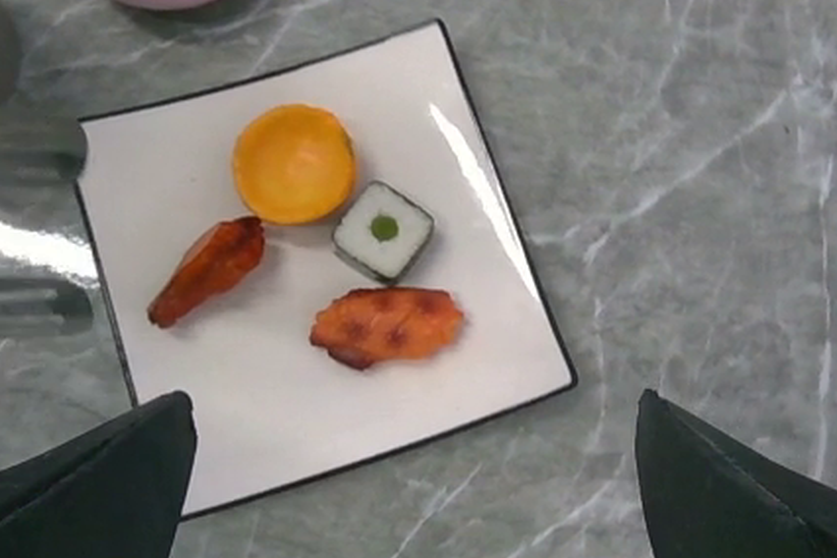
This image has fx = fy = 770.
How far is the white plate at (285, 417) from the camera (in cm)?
39.7
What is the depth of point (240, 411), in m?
0.387
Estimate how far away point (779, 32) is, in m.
0.461
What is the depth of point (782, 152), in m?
0.447
